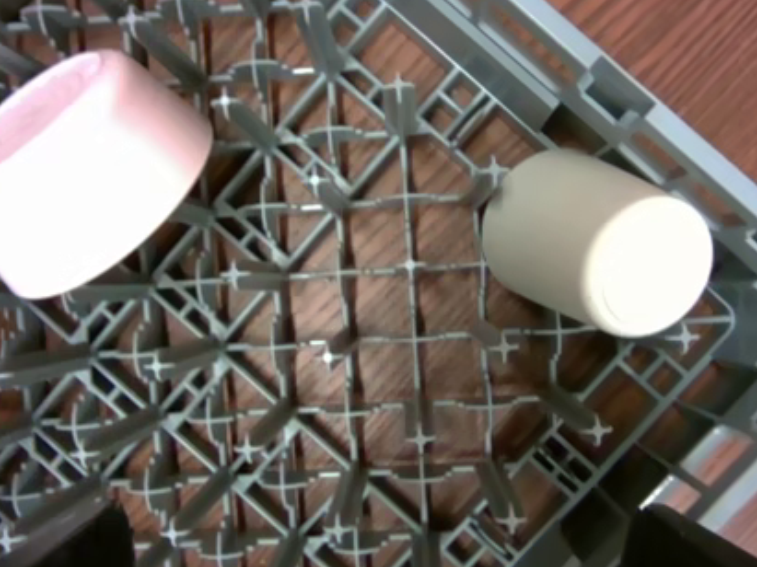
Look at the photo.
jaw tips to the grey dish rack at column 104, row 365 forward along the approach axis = 23 centimeters
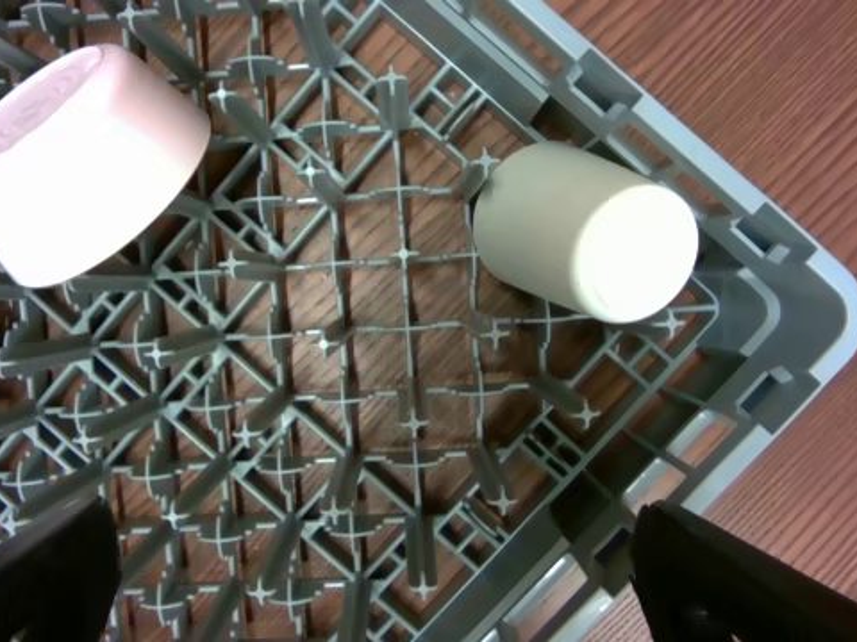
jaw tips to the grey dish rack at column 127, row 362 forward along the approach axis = 23 centimeters
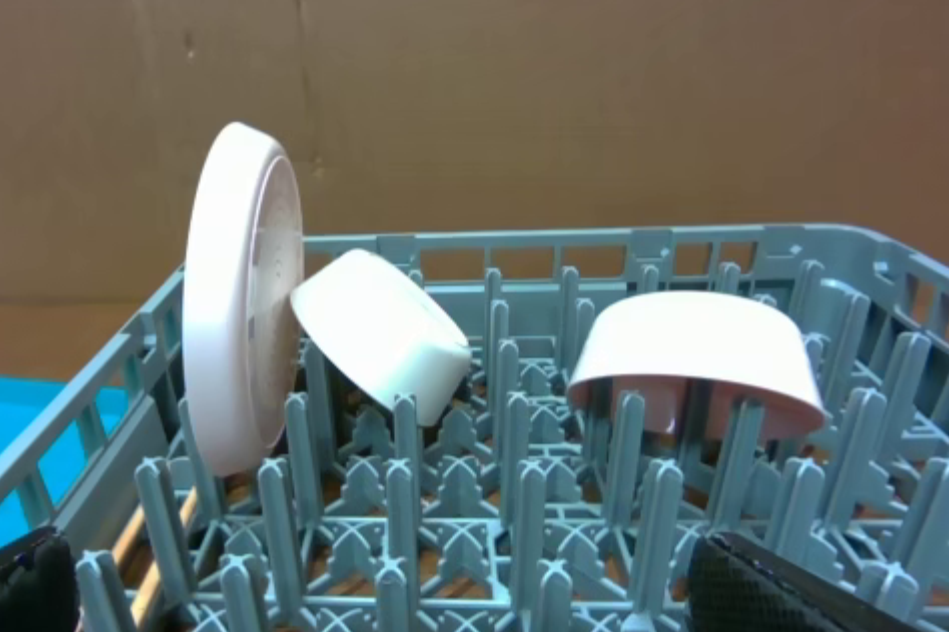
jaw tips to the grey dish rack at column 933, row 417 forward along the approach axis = 26 centimeters
